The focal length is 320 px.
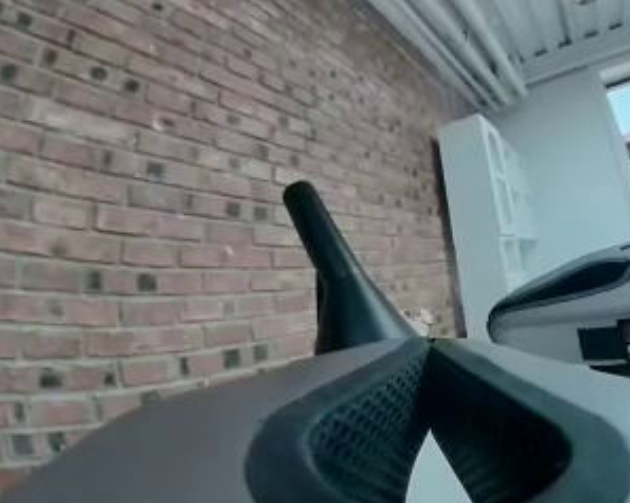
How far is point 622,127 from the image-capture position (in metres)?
1.738

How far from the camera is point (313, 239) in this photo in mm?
374

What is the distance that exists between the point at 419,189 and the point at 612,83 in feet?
7.834

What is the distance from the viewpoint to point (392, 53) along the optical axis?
145.4 centimetres

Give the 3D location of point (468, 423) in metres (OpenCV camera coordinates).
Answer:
(0.041, 0.053, 0.085)

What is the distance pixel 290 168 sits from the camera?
0.961 meters

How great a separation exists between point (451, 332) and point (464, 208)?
62.1 cm

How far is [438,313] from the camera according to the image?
1.410 m

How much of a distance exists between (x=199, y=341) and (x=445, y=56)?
6.635 ft

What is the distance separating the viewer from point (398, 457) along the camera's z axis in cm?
9.5

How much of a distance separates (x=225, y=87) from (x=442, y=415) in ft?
3.025

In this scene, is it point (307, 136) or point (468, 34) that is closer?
point (307, 136)

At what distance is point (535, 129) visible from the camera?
2113 mm

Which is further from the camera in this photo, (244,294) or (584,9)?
(584,9)

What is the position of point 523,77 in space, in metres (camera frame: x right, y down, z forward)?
(1.777, -1.529, 2.124)

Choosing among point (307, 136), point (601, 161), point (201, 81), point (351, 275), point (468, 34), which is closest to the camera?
point (351, 275)

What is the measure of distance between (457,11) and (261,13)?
1.421m

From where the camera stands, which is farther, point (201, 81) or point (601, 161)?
point (601, 161)

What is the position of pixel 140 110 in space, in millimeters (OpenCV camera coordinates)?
(-407, -289, 680)

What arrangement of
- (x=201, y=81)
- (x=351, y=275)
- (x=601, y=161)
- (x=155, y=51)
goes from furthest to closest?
1. (x=601, y=161)
2. (x=201, y=81)
3. (x=155, y=51)
4. (x=351, y=275)

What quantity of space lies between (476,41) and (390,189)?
1.425m

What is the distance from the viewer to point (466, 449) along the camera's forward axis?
0.087 metres

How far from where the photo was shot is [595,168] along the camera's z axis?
177.1cm
